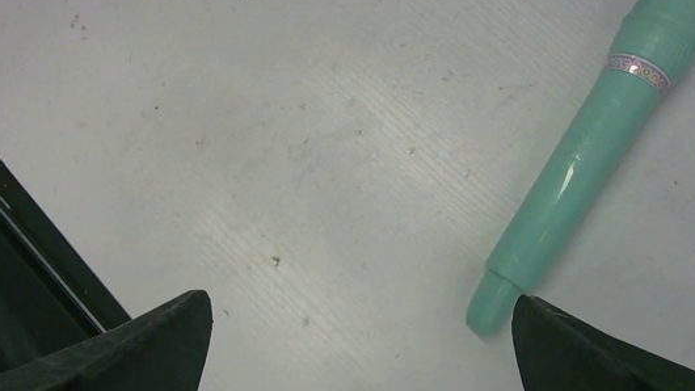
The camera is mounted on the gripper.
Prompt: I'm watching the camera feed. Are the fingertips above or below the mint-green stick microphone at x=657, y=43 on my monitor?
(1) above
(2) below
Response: 2

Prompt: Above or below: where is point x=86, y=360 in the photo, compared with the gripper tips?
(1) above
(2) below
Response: 2

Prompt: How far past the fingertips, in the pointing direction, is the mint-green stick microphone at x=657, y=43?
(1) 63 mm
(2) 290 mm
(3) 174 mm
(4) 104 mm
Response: 3

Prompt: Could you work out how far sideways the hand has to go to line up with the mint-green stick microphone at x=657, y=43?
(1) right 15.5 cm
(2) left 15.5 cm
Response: 1

